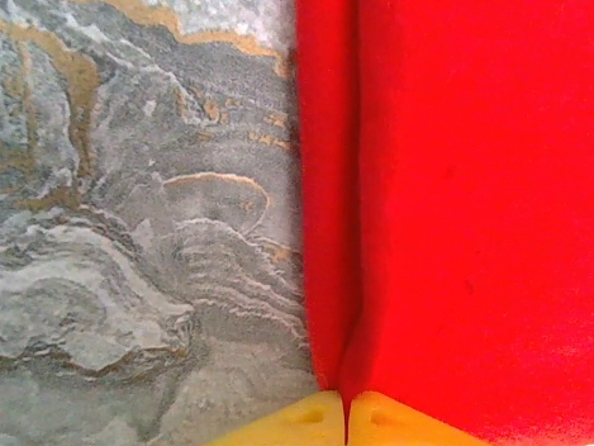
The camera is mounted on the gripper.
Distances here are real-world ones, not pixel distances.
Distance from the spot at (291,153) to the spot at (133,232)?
approximately 2.8 centimeters
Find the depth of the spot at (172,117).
approximately 7.6 centimeters
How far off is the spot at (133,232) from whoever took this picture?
approximately 7.7 centimeters
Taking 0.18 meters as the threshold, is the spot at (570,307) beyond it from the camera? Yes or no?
no
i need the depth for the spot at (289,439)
approximately 7.2 centimeters
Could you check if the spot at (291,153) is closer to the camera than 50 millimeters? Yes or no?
no
